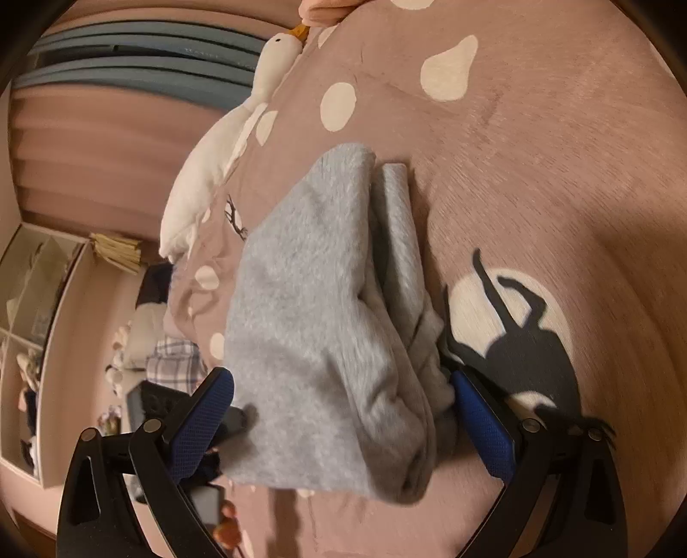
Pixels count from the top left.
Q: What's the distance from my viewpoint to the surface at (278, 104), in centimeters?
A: 35.2cm
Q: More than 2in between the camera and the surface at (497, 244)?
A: Yes
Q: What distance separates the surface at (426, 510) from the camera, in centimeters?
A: 9.1cm
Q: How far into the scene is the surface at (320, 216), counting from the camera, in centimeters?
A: 15.3cm
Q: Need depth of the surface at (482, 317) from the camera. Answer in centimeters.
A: 9.8cm
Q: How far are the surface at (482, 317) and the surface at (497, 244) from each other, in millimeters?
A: 31mm
